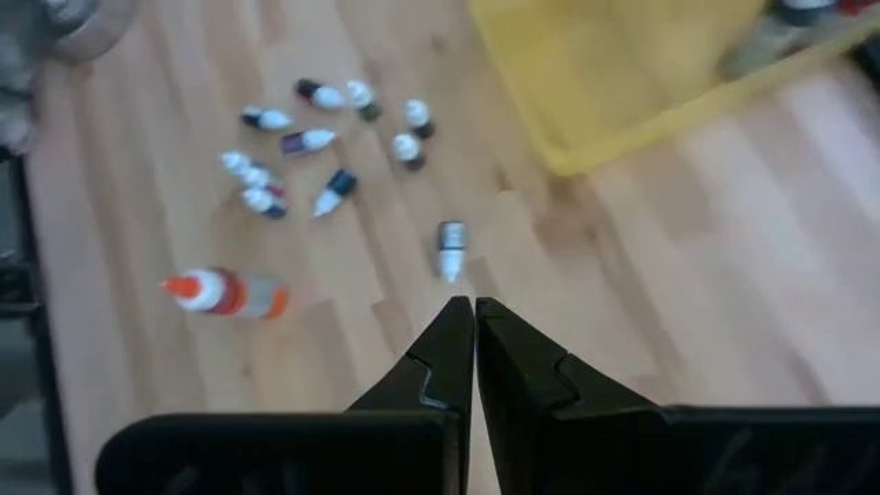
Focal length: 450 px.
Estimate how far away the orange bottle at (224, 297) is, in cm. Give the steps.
Real span: about 3.1 cm
Endpoints: (223, 313), (228, 269)
Apparent span = sqrt((228 - 223)^2 + (313 - 269)^2) = 44 px
Distance = focal length * real span / apparent span = 450 * 3.1 / 44 = 31.7 cm
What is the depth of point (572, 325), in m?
0.339
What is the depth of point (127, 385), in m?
0.398
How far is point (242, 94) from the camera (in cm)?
44.0
